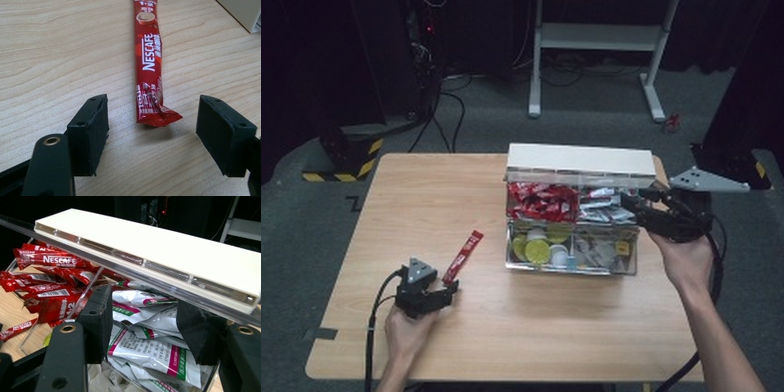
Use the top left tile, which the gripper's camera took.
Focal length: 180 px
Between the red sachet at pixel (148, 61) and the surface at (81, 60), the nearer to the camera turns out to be the red sachet at pixel (148, 61).
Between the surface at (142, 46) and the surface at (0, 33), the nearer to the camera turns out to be the surface at (142, 46).
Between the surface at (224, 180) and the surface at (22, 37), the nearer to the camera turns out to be the surface at (224, 180).
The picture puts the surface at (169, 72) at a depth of 136 mm.
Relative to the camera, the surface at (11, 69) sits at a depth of 130 mm.
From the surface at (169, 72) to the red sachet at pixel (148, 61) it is 27 mm.
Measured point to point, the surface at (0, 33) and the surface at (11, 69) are 42 mm apart.
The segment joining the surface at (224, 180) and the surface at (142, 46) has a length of 98 mm.
